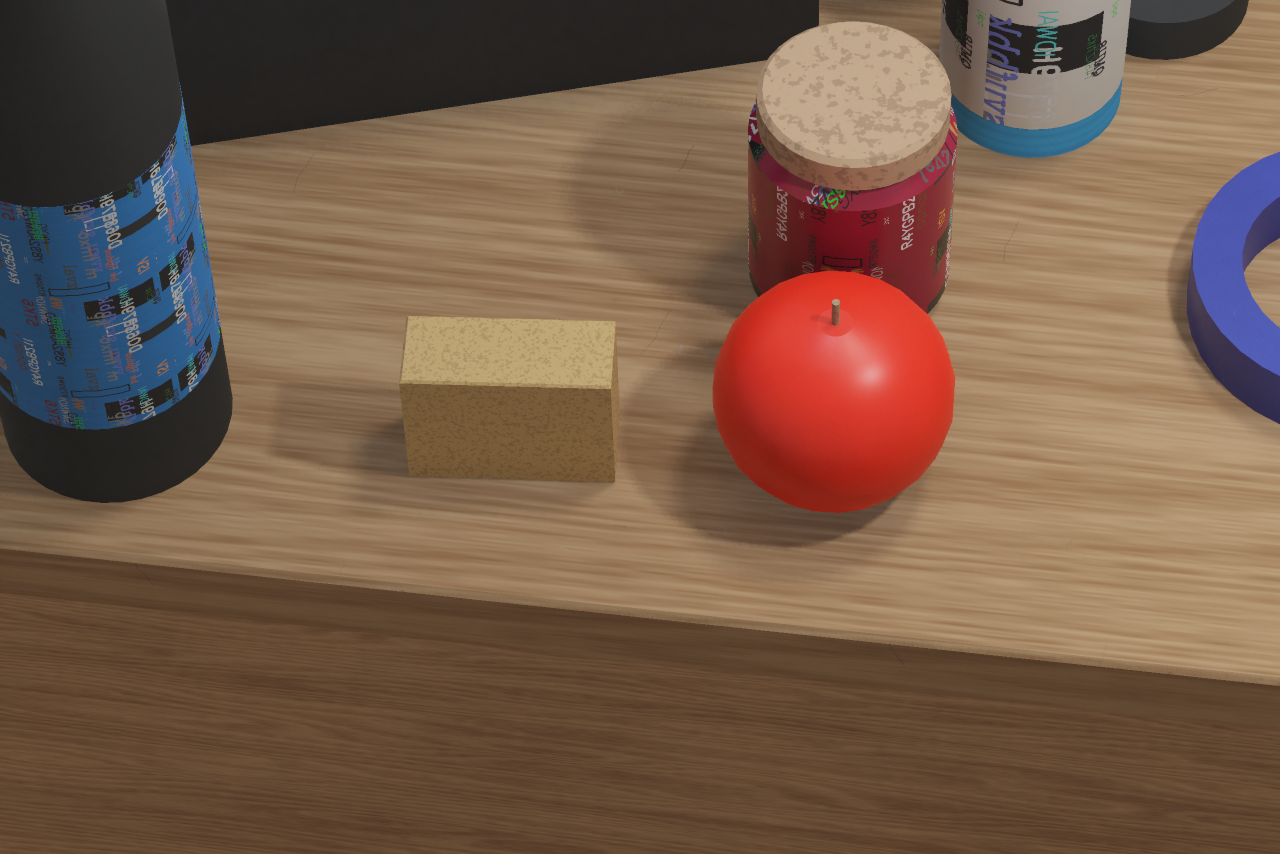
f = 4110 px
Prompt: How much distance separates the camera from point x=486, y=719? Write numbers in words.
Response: seven feet

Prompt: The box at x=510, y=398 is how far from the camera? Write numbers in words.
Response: four feet

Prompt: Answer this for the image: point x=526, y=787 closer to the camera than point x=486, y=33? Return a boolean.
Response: false

